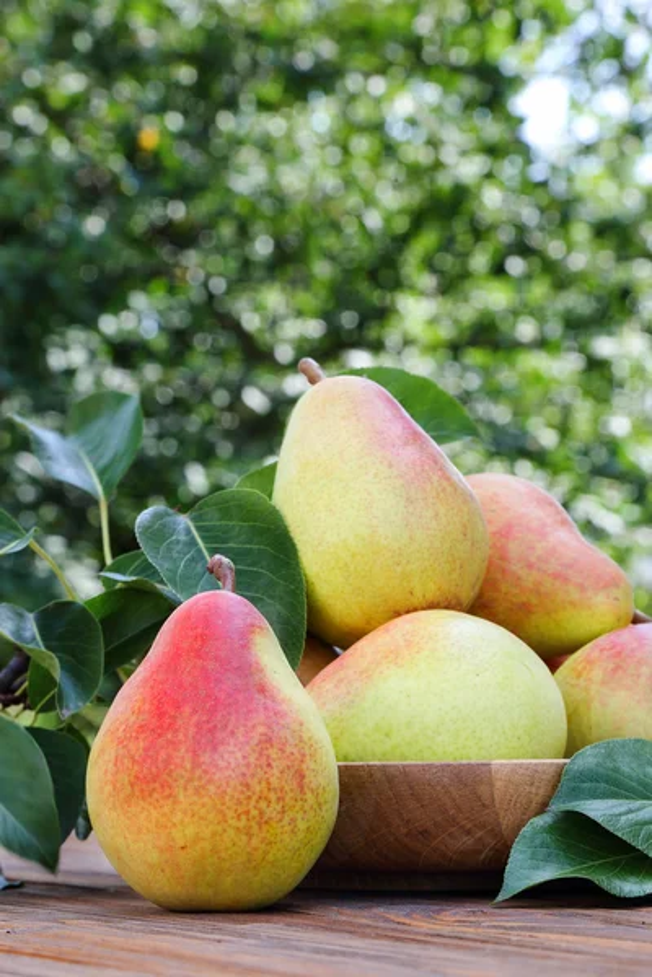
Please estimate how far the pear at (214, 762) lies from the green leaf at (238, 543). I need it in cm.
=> 12.6 centimeters.
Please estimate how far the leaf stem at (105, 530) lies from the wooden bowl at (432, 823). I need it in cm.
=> 20.5 centimeters.
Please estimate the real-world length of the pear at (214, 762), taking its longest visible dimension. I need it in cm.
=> 9.9 centimeters.
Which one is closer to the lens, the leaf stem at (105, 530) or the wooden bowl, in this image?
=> The wooden bowl.
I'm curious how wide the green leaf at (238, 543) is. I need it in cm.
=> 4.3 centimeters.
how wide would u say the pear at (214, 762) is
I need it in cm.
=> 6.9 centimeters.
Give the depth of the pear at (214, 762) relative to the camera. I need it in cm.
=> 51.6 centimeters.
